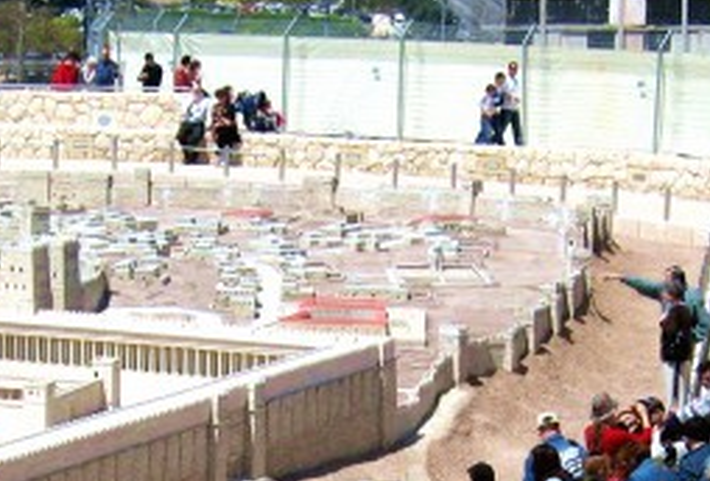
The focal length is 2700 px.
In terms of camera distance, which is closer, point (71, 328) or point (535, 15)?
point (71, 328)

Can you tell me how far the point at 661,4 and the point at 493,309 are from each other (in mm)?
27525

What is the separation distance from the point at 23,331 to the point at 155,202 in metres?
12.8

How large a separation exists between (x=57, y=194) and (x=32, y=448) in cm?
1906

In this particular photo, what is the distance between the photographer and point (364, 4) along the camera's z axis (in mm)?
61770

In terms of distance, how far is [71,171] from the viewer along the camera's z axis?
1504 inches

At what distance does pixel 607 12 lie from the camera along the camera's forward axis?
173 ft

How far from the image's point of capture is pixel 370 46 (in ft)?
136

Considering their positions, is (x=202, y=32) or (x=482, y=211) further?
(x=202, y=32)

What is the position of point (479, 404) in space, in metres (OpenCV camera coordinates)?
(1.14, 1.50, 24.89)

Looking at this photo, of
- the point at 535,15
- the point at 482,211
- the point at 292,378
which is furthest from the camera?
the point at 535,15

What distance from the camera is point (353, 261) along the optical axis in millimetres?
31855

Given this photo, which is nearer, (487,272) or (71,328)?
(71,328)

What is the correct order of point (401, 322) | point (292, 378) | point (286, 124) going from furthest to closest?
point (286, 124), point (401, 322), point (292, 378)

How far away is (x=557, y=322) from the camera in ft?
91.0

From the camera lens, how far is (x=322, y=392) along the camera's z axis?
22780 millimetres

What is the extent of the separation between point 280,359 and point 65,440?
449 cm

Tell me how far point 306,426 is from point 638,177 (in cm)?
1562

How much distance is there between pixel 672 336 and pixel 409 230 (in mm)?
14308

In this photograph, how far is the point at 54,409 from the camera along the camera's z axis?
20.9 meters

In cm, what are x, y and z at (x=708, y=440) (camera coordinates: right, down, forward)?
(192, 109, 1480)

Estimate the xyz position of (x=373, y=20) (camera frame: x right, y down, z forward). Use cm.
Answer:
(31, -384, 4743)

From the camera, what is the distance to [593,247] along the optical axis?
3271cm
